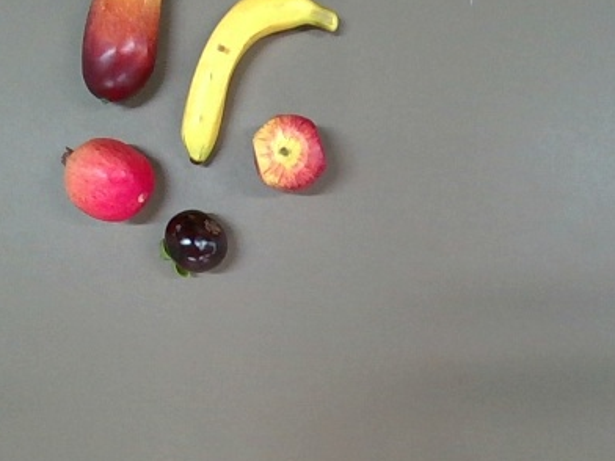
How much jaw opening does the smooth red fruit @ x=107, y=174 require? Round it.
Looks like 8 cm.
